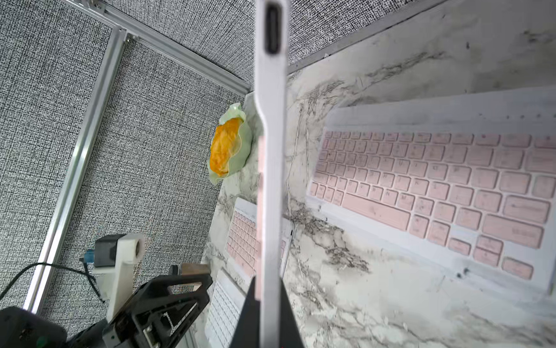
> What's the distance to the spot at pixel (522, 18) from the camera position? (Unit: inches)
8.2 inches
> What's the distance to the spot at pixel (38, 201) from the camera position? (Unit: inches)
21.2 inches
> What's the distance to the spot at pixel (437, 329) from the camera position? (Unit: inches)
8.1 inches
